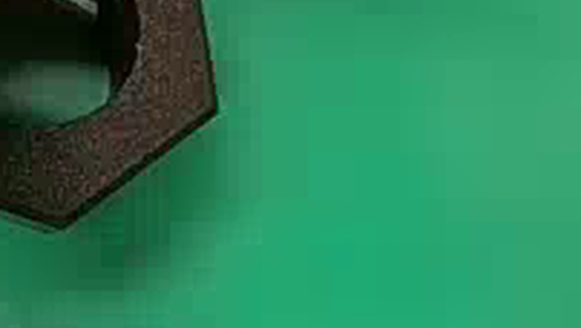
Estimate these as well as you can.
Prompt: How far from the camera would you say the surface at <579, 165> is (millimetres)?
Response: 331 mm.

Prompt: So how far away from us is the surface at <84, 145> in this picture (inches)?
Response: 8.7 in.

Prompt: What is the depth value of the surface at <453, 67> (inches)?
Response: 12.7 in.

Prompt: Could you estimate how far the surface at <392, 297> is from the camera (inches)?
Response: 11.7 in.

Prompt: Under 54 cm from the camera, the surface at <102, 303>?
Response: Yes.

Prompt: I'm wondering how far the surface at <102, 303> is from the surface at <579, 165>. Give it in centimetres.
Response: 25.4 cm.

